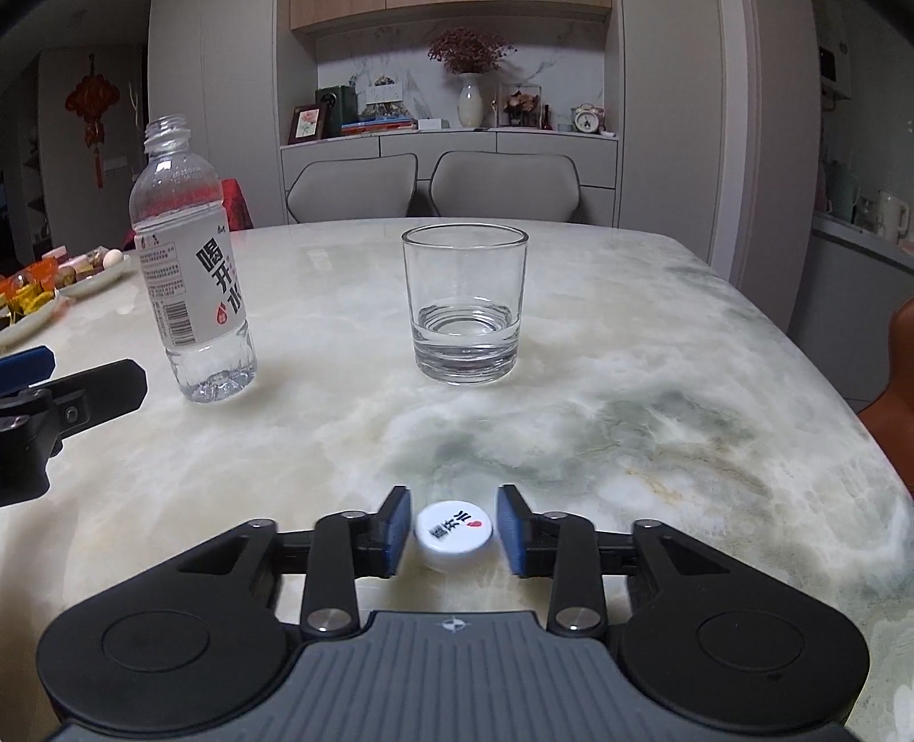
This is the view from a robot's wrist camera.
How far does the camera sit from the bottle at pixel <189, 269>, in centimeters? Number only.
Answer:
19.4
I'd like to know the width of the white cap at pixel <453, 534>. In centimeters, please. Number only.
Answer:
2.5
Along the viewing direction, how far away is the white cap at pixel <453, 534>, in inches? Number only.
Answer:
5.2
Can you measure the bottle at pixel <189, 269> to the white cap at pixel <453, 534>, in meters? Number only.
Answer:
0.194
